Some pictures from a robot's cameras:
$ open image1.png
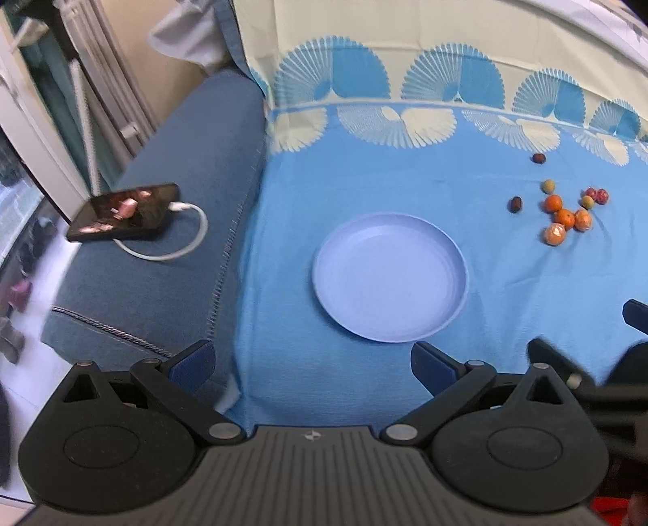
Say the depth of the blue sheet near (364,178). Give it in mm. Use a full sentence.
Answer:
Relative to the camera, the blue sheet near (364,178) sits at a depth of 520 mm.
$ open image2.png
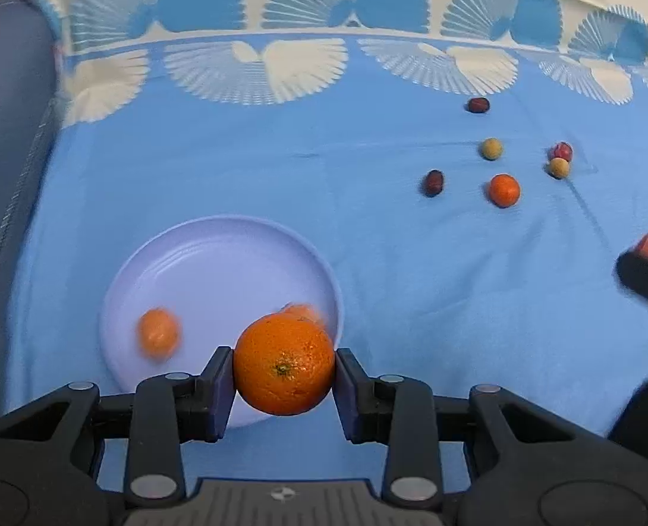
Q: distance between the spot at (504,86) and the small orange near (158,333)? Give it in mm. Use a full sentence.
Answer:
Between the spot at (504,86) and the small orange near (158,333), the distance is 609 mm.
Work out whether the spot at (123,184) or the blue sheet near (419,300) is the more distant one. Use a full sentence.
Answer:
In this photo, of the spot at (123,184) and the blue sheet near (419,300), the more distant one is the spot at (123,184).
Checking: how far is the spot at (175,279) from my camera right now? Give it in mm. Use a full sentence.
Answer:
The estimated depth of the spot at (175,279) from the camera is 384 mm.
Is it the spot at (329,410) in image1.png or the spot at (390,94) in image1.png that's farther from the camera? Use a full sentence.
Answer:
As for the spot at (329,410) in image1.png and the spot at (390,94) in image1.png, the farther away is the spot at (390,94) in image1.png.
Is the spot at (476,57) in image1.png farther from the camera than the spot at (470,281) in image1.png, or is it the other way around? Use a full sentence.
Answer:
Comparing how far the spot at (476,57) in image1.png and the spot at (470,281) in image1.png are from the camera, the farther is the spot at (476,57) in image1.png.
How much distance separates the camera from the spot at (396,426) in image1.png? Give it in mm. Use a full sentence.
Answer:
The spot at (396,426) in image1.png sits 62 mm from the camera.
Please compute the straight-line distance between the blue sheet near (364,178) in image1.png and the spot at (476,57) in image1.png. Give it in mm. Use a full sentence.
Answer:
The direct distance between the blue sheet near (364,178) in image1.png and the spot at (476,57) in image1.png works out to 440 mm.
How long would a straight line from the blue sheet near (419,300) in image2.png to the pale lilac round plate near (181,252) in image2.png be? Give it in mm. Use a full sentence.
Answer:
The segment joining the blue sheet near (419,300) in image2.png and the pale lilac round plate near (181,252) in image2.png has a length of 223 mm.
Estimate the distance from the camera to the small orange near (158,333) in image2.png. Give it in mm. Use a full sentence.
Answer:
In camera coordinates, the small orange near (158,333) in image2.png has a depth of 326 mm.
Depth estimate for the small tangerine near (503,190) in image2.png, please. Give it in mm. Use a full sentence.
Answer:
The distance from the camera to the small tangerine near (503,190) in image2.png is 459 mm.
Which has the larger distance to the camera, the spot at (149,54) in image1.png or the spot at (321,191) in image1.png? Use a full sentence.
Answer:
Between the spot at (149,54) in image1.png and the spot at (321,191) in image1.png, the more distant from the lens is the spot at (149,54) in image1.png.
